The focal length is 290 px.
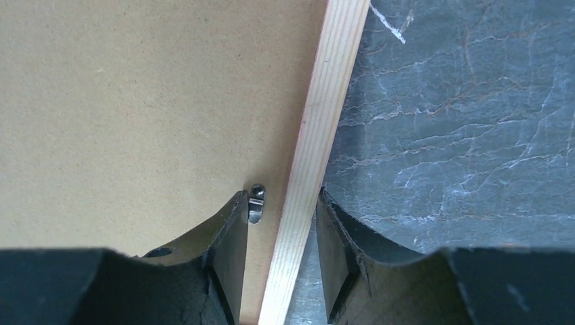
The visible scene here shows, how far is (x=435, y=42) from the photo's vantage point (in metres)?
0.130

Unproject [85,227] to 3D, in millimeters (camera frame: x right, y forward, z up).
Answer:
(-117, 169, -37)

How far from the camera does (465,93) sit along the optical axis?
13.7 centimetres

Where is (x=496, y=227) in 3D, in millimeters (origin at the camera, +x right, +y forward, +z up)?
(117, 162, -36)

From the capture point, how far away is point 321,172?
5.60 inches

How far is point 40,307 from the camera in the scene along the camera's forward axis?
0.030 metres

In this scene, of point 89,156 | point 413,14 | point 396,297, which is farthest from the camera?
point 89,156

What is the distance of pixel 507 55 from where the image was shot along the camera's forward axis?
0.130 metres

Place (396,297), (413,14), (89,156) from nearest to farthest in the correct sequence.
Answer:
(396,297)
(413,14)
(89,156)

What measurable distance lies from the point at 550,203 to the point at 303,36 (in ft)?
0.511

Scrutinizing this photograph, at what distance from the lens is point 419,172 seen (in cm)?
15.3

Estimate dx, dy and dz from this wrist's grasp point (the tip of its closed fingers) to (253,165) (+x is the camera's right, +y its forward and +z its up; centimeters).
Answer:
(-1.5, 0.2, 1.6)

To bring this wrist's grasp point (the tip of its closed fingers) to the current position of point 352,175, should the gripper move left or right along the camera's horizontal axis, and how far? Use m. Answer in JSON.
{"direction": "right", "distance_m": 0.037}

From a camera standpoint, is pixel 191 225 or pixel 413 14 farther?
pixel 191 225

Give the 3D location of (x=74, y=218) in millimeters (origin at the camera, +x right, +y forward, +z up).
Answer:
(-122, 168, -32)

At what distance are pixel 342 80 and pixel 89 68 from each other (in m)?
0.120

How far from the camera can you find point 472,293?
3.1cm

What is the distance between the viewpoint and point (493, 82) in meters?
0.134

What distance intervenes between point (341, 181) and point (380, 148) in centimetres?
2.6

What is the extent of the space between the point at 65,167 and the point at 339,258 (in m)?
0.158

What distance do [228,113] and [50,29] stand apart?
0.089 meters

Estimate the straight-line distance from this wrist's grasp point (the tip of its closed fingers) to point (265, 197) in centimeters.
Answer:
1.3

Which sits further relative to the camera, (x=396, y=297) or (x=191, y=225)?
(x=191, y=225)

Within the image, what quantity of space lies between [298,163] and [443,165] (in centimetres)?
7.5

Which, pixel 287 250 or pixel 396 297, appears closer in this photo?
pixel 396 297

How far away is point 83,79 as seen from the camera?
14.1 centimetres

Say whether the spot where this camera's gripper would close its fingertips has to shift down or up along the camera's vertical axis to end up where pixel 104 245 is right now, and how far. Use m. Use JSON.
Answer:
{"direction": "down", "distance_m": 0.032}
